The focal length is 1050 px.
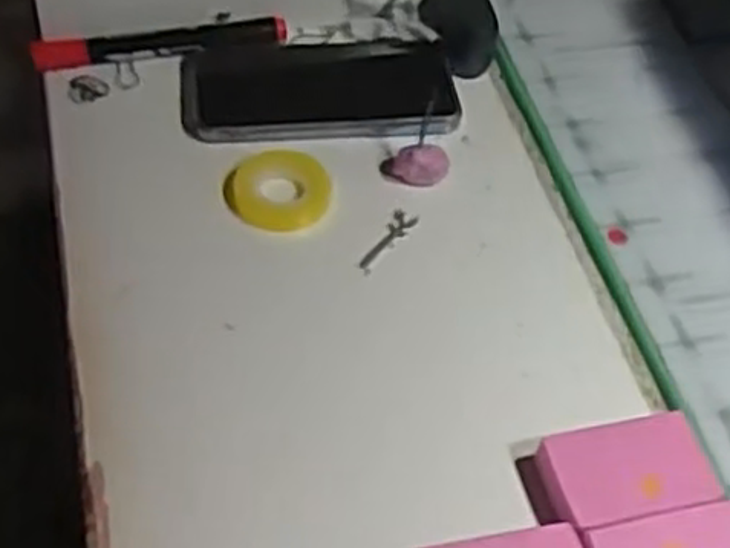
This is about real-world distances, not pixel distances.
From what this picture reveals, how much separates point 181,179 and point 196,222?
0.106 ft

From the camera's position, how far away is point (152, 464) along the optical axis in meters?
0.441

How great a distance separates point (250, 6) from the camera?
0.608m

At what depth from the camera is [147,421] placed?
45.3cm

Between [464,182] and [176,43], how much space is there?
186 millimetres

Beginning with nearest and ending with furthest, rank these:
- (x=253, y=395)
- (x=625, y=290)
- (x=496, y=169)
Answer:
(x=253, y=395), (x=625, y=290), (x=496, y=169)

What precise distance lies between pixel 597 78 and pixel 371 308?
0.213 m

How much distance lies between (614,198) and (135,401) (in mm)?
268

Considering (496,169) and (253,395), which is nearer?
(253,395)

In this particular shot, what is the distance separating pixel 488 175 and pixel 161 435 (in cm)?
23.2

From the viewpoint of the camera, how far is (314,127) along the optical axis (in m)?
0.567

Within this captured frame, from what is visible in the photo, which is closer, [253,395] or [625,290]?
[253,395]

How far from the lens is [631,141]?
22.75 inches

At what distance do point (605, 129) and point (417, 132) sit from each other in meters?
0.104

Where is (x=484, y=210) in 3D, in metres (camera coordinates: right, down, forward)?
(0.062, -0.033, 0.549)

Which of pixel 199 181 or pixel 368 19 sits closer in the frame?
pixel 199 181

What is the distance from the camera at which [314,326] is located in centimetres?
49.2

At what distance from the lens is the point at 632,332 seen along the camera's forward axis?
19.86 inches

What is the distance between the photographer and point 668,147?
582 mm

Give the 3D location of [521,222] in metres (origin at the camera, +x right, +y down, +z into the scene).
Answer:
(0.081, -0.027, 0.545)

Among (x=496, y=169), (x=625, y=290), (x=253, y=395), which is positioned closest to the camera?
(x=253, y=395)

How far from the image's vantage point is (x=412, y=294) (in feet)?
1.669

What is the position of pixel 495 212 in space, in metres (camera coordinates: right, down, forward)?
(0.068, -0.032, 0.549)
